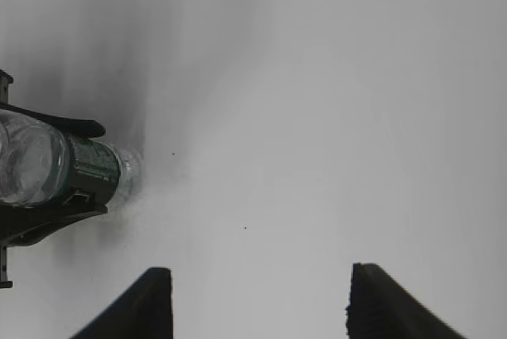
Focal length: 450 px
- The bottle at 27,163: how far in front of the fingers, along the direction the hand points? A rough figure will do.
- About 6 inches
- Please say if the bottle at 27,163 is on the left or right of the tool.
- Left
